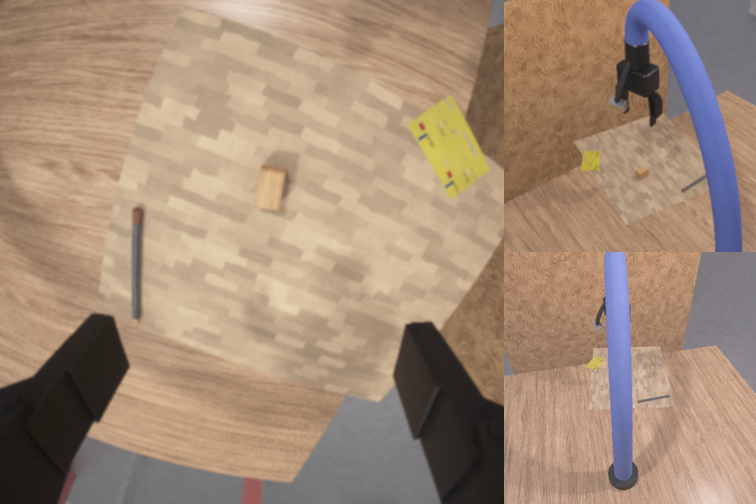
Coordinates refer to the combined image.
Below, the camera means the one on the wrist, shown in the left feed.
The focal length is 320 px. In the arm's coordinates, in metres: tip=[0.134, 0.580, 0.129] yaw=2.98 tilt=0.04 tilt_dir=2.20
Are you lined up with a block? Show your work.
Block: pixel (270, 186)
Spot straight below the gripper: (274, 190)
Gap right in the picture ≈ -0.002 m
Gap up in the picture ≈ 0.003 m
Picture right, in the arm's axes = (cos(yaw), sin(yaw)) = (cos(2.98), sin(2.98)) = (-0.987, 0.161)
Picture up, in the arm's axes = (-sin(yaw), cos(yaw)) = (-0.161, -0.987)
Move = gap right · picture right + gap up · picture up = -0.002 · (-0.987, 0.161) + 0.003 · (-0.161, -0.987) = (0.001, -0.003) m
Target = tip + move = (0.134, 0.580) + (0.001, -0.003) = (0.135, 0.577) m
Length of the move = √(0.001² + (-0.003)²) = 0.003 m
Lined up (within 0.02 m)? 0.003 < 0.02, so yes
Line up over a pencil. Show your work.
Pencil: pixel (136, 262)
Spot straight below the gripper: (274, 190)
Gap right in the picture ≈ -0.139 m
Gap up in the picture ≈ -0.073 m
Picture right, in the arm's axes = (cos(yaw), sin(yaw)) = (cos(2.98), sin(2.98)) = (-0.987, 0.161)
Picture up, in the arm's axes = (-sin(yaw), cos(yaw)) = (-0.161, -0.987)
Move = gap right · picture right + gap up · picture up = -0.139 · (-0.987, 0.161) + (-0.073) · (-0.161, -0.987) = (0.149, 0.050) m
Target = tip + move = (0.134, 0.580) + (0.149, 0.050) = (0.283, 0.630) m
Length of the move = √(0.149² + 0.050²) = 0.157 m
Lined up before the move (within 0.02 m)? 0.157 ≥ 0.02, so no
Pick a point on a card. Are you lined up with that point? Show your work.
Card: pixel (450, 146)
Spot straight below the gripper: (274, 190)
Gap right in the picture ≈ 0.160 m
Gap up in the picture ≈ 0.042 m
Picture right, in the arm's axes = (cos(yaw), sin(yaw)) = (cos(2.98), sin(2.98)) = (-0.987, 0.161)
Picture up, in the arm's axes = (-sin(yaw), cos(yaw)) = (-0.161, -0.987)
Move = gap right · picture right + gap up · picture up = 0.160 · (-0.987, 0.161) + 0.042 · (-0.161, -0.987) = (-0.165, -0.016) m
Target = tip + move = (0.134, 0.580) + (-0.165, -0.016) = (-0.031, 0.564) m
Length of the move = √((-0.165)² + (-0.016)²) = 0.166 m
Lined up (within 0.02 m)? 0.166 ≥ 0.02, so no
